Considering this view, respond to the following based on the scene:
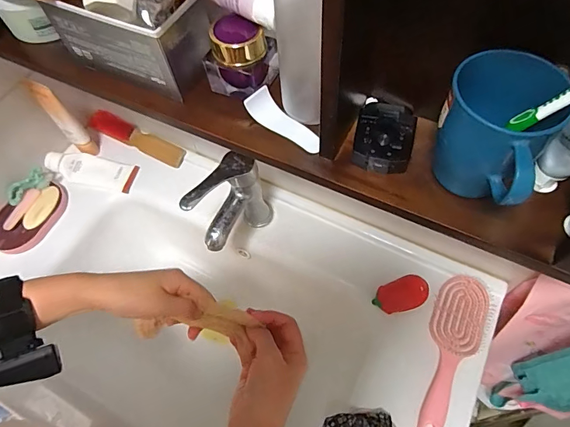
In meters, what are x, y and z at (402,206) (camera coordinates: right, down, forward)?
(0.108, -0.007, 0.352)

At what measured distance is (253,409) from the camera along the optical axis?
34.9cm

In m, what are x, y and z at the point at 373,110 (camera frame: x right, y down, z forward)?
(0.086, -0.100, 0.375)

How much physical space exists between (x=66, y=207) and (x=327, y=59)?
2.000 feet

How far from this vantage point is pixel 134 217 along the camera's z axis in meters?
0.73

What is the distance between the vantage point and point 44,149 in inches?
28.22

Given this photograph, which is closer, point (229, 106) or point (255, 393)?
point (255, 393)

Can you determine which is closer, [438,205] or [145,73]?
[438,205]

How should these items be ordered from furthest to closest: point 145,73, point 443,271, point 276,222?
point 276,222
point 443,271
point 145,73

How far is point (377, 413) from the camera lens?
50.4 cm

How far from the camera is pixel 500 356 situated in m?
0.64

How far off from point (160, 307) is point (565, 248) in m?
0.37

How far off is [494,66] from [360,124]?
0.394 feet

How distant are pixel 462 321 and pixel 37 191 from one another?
0.73 meters

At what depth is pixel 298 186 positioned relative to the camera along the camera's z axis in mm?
677

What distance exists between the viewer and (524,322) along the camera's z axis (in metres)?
0.55

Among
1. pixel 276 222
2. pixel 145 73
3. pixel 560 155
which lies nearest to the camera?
pixel 560 155

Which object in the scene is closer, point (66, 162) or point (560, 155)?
point (560, 155)

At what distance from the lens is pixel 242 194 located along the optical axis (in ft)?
1.82

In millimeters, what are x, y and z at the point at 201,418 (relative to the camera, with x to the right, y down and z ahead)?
(-129, 321, 616)

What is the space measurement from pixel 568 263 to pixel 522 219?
0.05 m

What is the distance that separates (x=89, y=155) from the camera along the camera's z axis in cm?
73.8

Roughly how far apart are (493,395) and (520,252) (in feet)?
1.65
